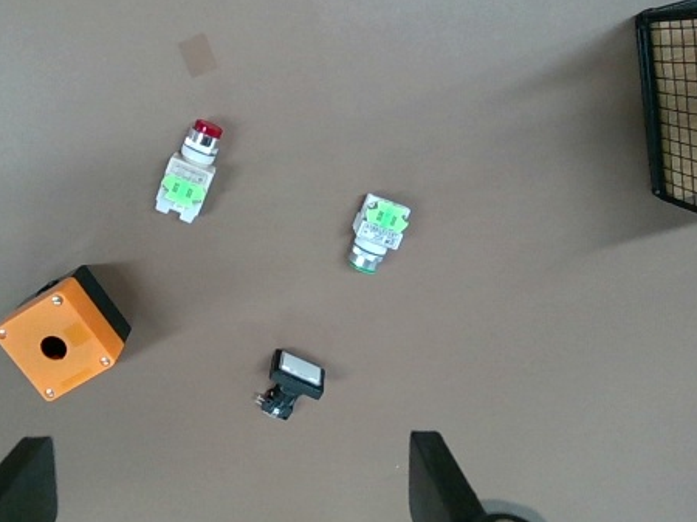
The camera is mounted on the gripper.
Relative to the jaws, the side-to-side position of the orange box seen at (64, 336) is 16.0 cm to the left.
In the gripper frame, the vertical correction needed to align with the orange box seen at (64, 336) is 6.0 cm down.
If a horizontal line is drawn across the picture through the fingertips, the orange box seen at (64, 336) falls above it.
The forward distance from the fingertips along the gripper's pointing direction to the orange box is 31.5 cm.
